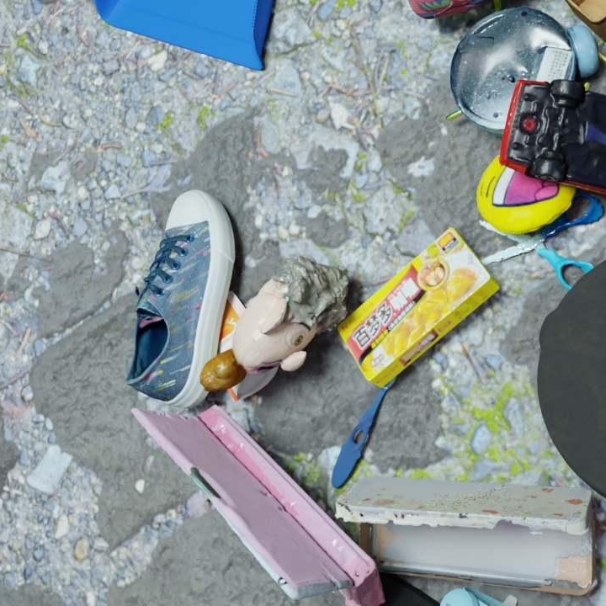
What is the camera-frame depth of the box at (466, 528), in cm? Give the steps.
Opposite edges: (336, 517), (595, 533)
Real size across the view ≈ 22.7 cm
Apparent size = √((595 − 336)² + (533 − 517)²) = 259 px
Focal length ≈ 770 px
Distance from the camera = focal length × real size ÷ apparent size = 770 × 22.7 ÷ 259 = 67.5 cm
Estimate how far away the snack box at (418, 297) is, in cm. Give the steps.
Opposite edges: (354, 359), (476, 255)
Real size across the view ≈ 15.2 cm
Apparent size = √((476 − 354)² + (359 − 255)²) = 160 px
Distance from the camera = focal length × real size ÷ apparent size = 770 × 15.2 ÷ 160 = 73.2 cm
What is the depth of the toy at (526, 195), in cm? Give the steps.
Opposite edges: (483, 173), (569, 208)
Real size across the view ≈ 8.6 cm
Apparent size = √((569 − 483)² + (208 − 173)²) = 93 px
Distance from the camera = focal length × real size ÷ apparent size = 770 × 8.6 ÷ 93 = 71.2 cm
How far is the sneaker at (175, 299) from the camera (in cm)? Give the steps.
Opposite edges: (205, 191), (163, 402)
Real size across the view ≈ 22.0 cm
Apparent size = √((205 − 163)² + (402 − 191)²) = 215 px
Distance from the camera = focal length × real size ÷ apparent size = 770 × 22.0 ÷ 215 = 78.8 cm
